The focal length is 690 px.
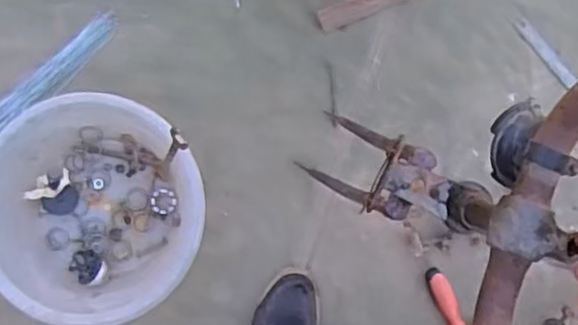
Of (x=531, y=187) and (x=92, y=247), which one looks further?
(x=92, y=247)

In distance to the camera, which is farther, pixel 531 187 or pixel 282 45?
pixel 282 45

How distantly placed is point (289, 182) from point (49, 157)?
37.7 centimetres

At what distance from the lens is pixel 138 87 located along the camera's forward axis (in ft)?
3.570

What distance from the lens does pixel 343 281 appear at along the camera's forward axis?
1.105 meters

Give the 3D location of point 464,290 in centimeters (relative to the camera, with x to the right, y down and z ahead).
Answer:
(27.2, 19.9, 106.2)

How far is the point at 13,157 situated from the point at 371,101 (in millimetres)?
551

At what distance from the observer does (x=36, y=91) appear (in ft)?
3.501

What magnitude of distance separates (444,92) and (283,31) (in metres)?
0.278

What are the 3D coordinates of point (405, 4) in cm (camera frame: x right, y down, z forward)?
(18.5, -25.2, 108.0)

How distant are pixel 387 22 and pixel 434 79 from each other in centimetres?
12.1

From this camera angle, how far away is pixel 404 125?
3.612 ft

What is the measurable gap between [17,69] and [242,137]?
380 millimetres

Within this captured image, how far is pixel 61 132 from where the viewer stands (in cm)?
107.0

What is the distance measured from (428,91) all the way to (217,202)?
385 mm

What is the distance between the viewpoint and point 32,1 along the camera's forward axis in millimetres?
1087

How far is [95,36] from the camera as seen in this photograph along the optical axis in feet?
3.565

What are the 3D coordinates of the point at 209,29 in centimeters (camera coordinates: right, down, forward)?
(-12.7, -21.2, 109.2)

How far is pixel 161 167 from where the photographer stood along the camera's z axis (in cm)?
108.3

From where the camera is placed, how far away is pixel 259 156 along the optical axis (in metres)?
1.101

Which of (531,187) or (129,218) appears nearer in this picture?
(531,187)
